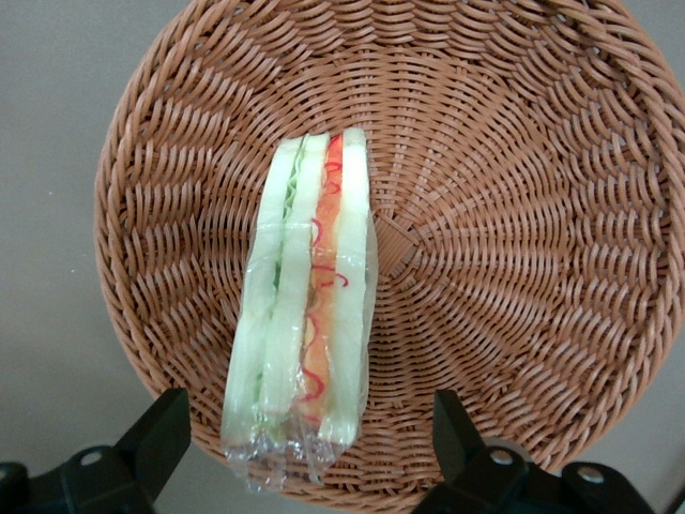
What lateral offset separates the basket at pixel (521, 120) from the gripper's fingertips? My estimate is 11 centimeters right.
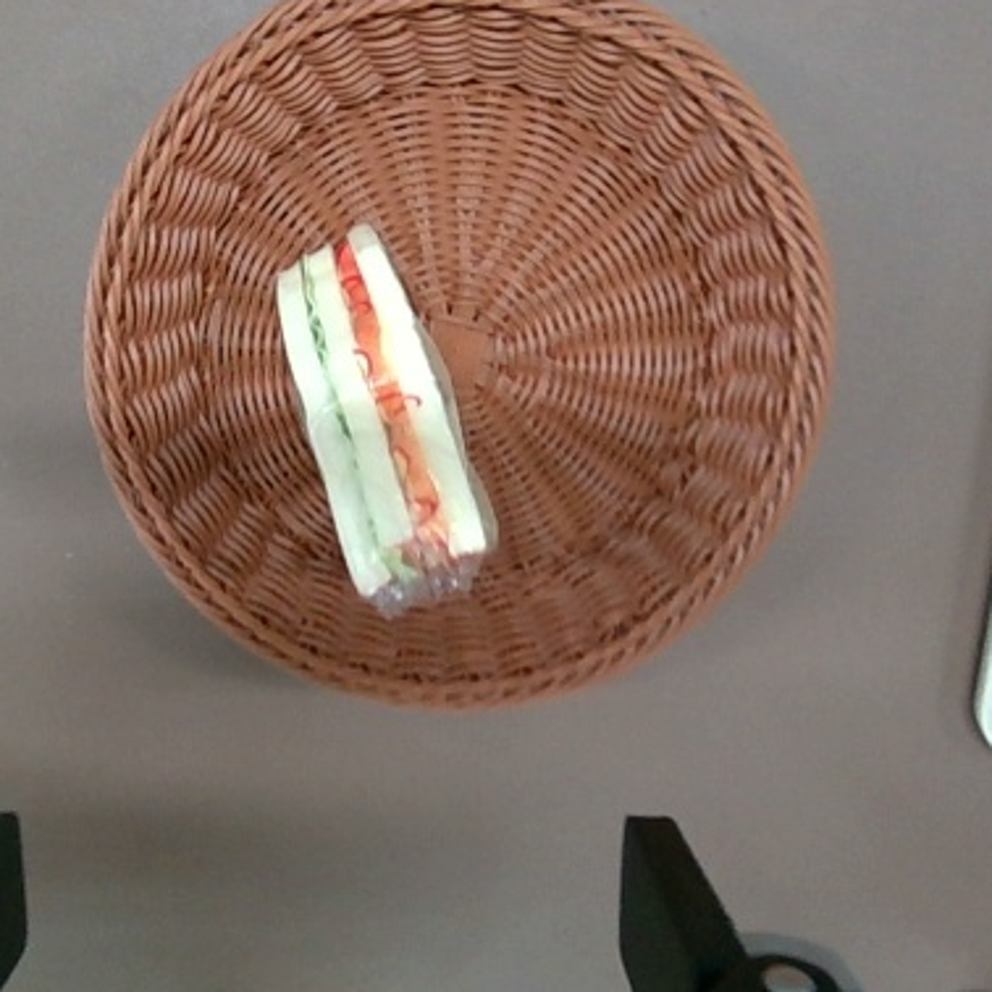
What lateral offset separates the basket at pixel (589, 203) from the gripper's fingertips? My estimate is 9 centimeters right.
